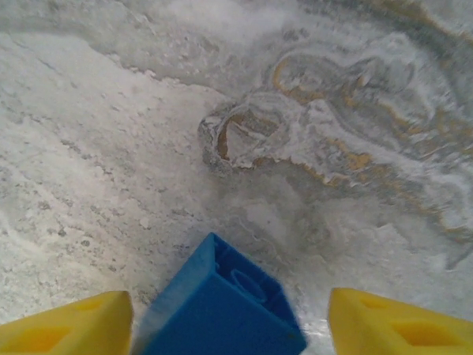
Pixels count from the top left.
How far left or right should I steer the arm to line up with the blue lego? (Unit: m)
0.002 to the left
